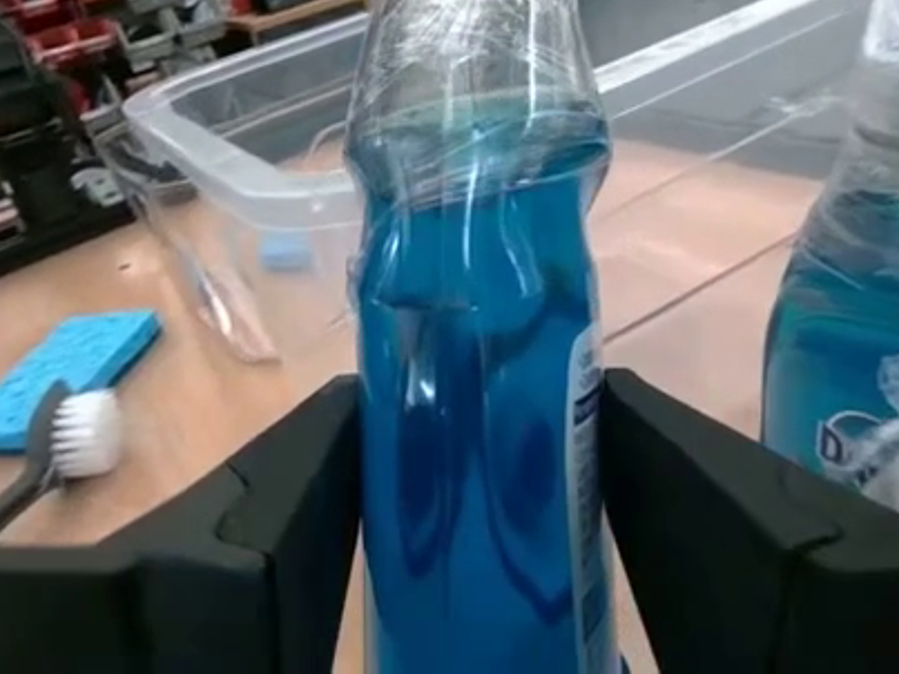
The distance from the camera to the blue sponge @ (94, 342) is 40 cm.
Relative to the end effector, the blue sponge @ (94, 342) falls on the left.
